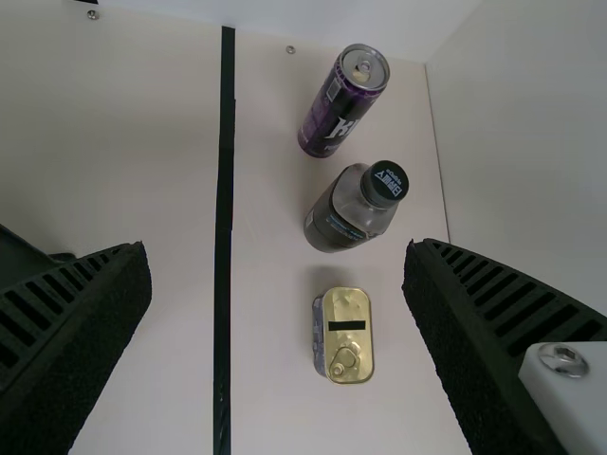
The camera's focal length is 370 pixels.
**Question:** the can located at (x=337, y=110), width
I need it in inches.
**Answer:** 2.1in

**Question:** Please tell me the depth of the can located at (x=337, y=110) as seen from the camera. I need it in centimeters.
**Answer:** 39.8cm

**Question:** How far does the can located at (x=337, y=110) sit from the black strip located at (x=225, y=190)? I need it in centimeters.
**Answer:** 16.2cm

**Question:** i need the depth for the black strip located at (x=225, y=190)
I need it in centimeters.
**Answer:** 45.2cm

